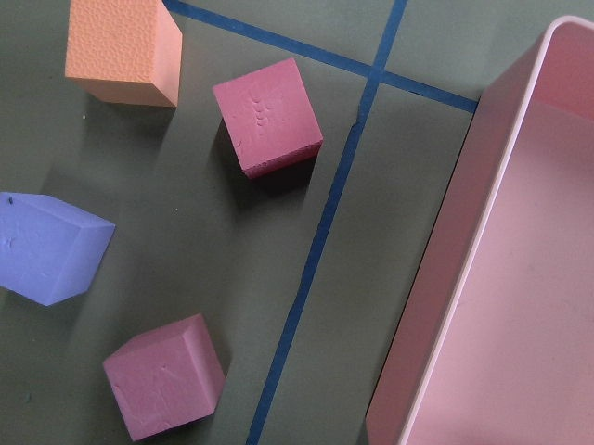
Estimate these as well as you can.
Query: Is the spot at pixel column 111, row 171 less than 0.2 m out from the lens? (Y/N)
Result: N
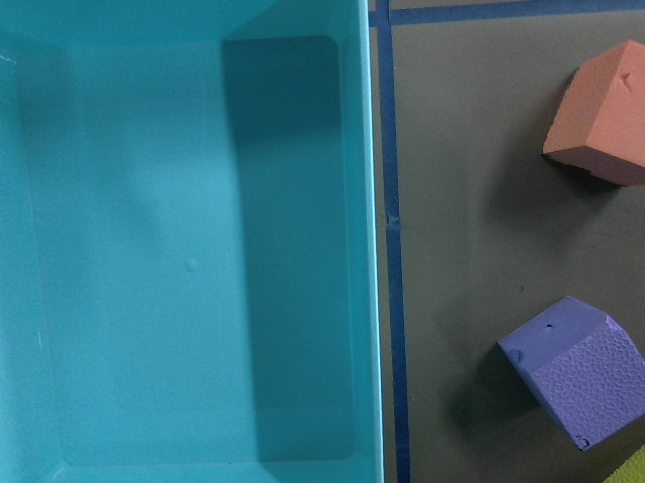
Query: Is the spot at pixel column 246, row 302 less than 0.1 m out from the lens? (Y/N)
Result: N
